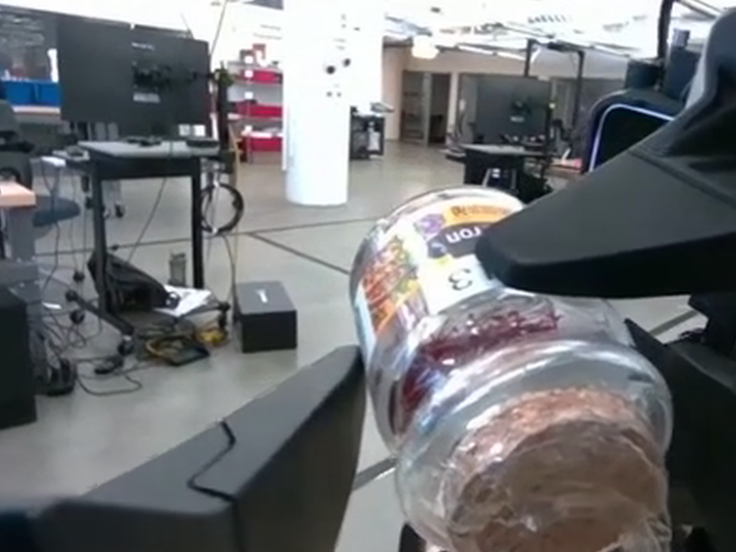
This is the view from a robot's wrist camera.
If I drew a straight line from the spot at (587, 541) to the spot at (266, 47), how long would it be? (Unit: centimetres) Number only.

585.7

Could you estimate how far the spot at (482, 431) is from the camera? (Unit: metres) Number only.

0.074

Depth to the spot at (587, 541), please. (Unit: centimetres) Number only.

7.8

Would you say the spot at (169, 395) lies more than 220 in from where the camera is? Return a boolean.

false

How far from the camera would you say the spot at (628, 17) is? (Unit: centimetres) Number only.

509.5

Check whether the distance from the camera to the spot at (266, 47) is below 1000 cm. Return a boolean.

true

